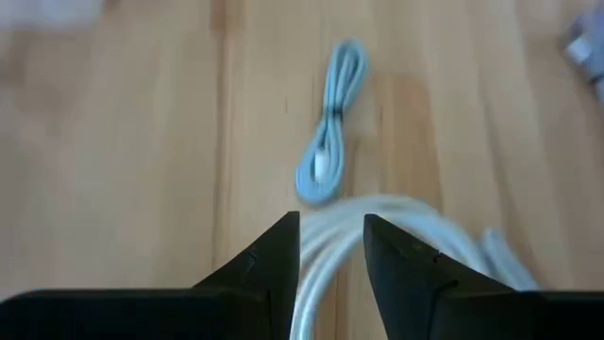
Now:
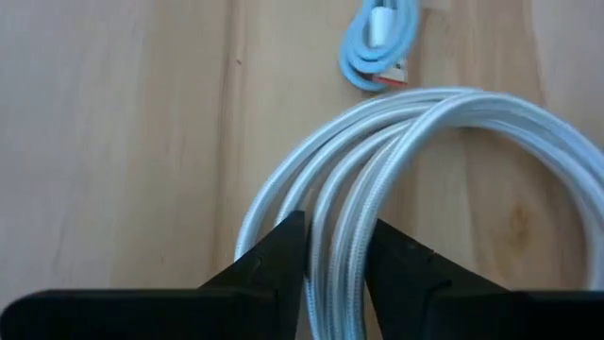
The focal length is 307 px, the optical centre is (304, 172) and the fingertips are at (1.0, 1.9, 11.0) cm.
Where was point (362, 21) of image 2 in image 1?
[309, 159]
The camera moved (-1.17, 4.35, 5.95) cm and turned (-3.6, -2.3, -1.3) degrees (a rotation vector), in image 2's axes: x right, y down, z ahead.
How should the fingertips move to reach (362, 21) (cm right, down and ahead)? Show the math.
Same point in image 1: (309, 159)
Lens distortion: small
Corrected for the turn = (309, 159) rotated by (3.6, 2.3, 1.3) degrees = (322, 140)
Shift in y = 140 - 21 = 119 px
Pixels from centre = 140 - 172 = -32 px
Depth = (focal length * move down - pixels from centre * move ahead) / shift = (307 * 4.35 - (-32) * 5.95) / 119 = (1335.45 - (-190.4)) / 119 = 1525.85 / 119 = 12.8 cm
Right of the camera = (x - centre x) * depth / focal length = (362 - 304) * 12.8 / 307 = 2.4 cm
Down from the camera = (y - centre y) * depth / focal length = (21 - 172) * 12.8 / 307 = -6.3 cm
From the fingertips = (right, down, depth) - fingertips = (2.4, -6.3, 12.8) - (1.0, 1.9, 11.0) = (1.4, -8.2, 1.8) cm
Between the fingers? no
